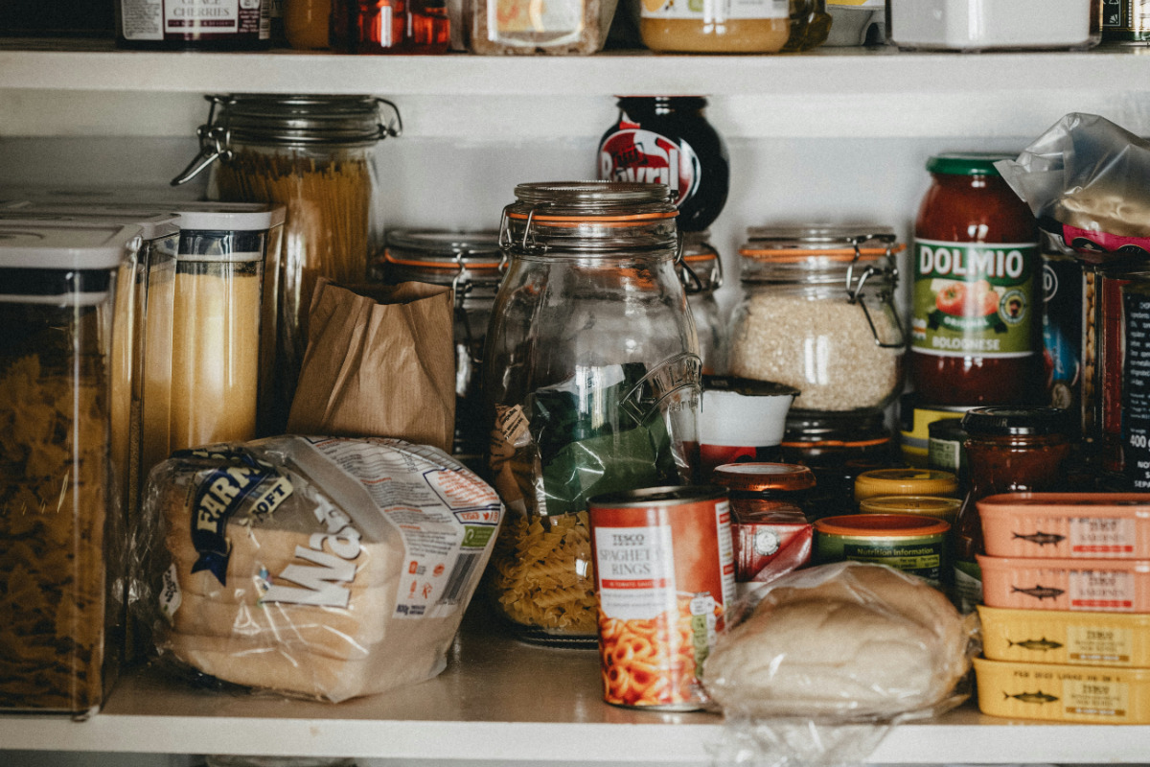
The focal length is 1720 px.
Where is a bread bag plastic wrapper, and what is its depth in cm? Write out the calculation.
Position in the image: (312, 561)
Edges: (144, 569), (489, 551)
Size in pixels = sqrt((489 - 144)**2 + (569 - 551)**2) = 345 px
True size ~ 18.5 cm
Distance = focal length * true size / size in pixels = 1720 * 18.5 / 345 = 92.2 cm
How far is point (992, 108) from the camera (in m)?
1.190
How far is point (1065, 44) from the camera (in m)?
0.957
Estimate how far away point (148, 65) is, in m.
0.950
